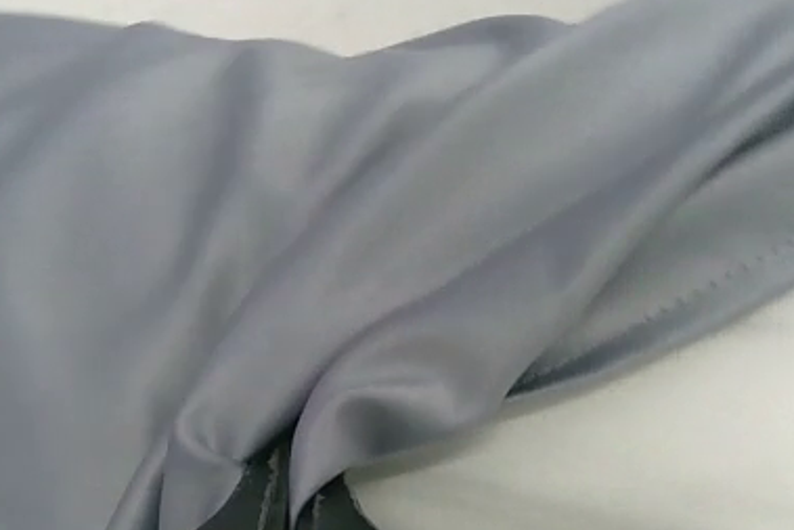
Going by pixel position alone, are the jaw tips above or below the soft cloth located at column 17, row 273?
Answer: below
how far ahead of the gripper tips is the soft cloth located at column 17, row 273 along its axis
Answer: 3.4 inches
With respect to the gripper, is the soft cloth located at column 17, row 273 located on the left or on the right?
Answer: left
